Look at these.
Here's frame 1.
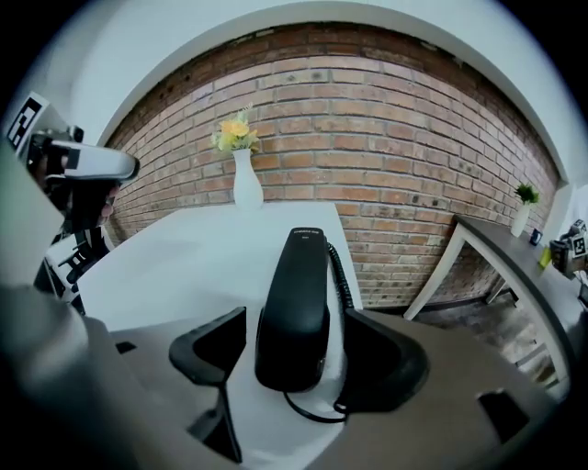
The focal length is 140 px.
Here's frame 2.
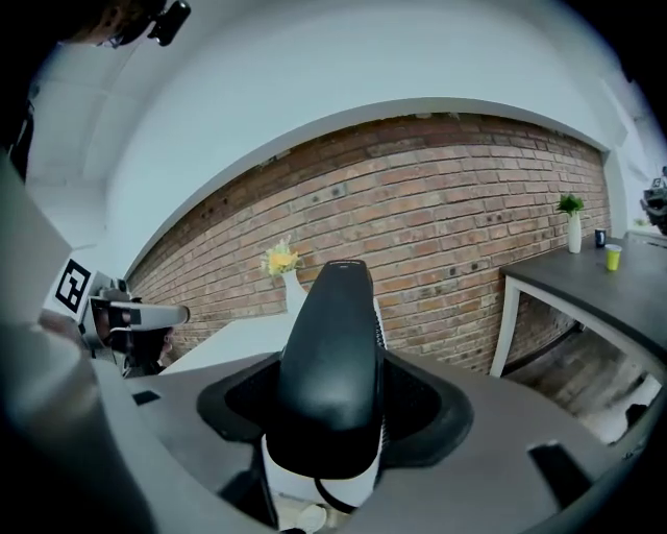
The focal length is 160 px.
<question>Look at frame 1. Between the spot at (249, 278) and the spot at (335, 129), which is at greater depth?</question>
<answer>The spot at (335, 129) is deeper.</answer>
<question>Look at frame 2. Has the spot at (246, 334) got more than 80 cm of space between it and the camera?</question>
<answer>No</answer>
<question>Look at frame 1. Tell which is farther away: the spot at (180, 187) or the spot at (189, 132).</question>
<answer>It would be the spot at (180, 187).</answer>
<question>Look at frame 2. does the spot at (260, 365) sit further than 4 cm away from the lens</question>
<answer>Yes</answer>
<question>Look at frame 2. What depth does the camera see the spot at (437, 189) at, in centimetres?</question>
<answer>It's about 48.6 cm away.</answer>
